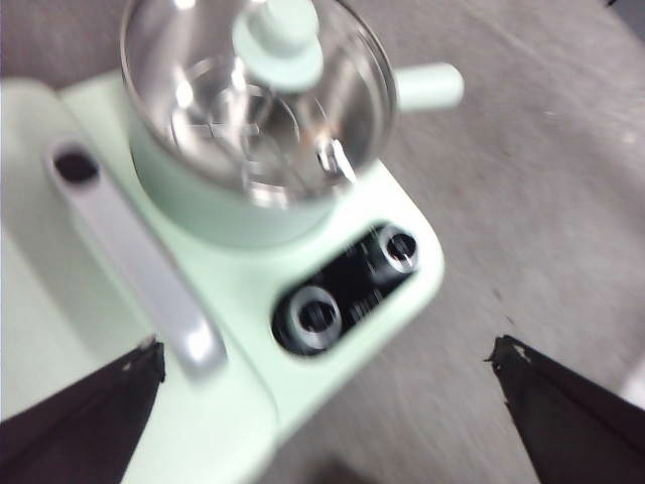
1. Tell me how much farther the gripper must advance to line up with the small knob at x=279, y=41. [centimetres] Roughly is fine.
It's 15 centimetres.
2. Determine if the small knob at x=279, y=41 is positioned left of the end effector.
yes
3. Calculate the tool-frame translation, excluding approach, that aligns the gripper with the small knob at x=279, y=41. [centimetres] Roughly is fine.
Shift 3 centimetres to the left and 8 centimetres up.
